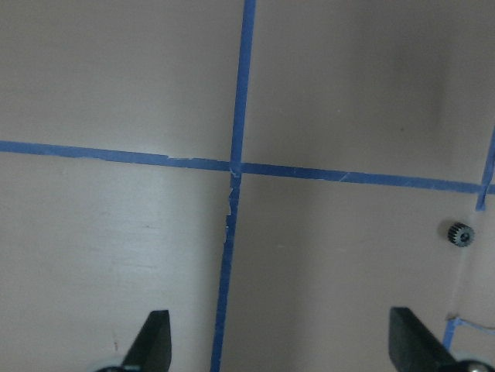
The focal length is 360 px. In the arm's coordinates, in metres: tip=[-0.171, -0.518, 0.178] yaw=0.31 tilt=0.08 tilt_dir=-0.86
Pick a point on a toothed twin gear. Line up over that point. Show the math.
Toothed twin gear: pixel (461, 234)
Where the gripper would land: (256, 212)
Offset right in the picture ≈ 0.200 m
Offset up in the picture ≈ -0.024 m
Picture right, in the arm's axes = (cos(yaw), sin(yaw)) = (cos(0.31), sin(0.31)) = (0.952, 0.305)
Picture up, in the arm's axes = (-sin(yaw), cos(yaw)) = (-0.305, 0.952)
Move = offset right × picture right + offset up × picture up = 0.200 × (0.952, 0.305) + (-0.024) × (-0.305, 0.952) = (0.198, 0.038) m
Goal = tip + move = (-0.171, -0.518) + (0.198, 0.038) = (0.027, -0.480) m
Length of the move = √(0.198² + 0.038²) = 0.202 m
Lined up before moving (within 0.02 m)? 0.202 ≥ 0.02, so no
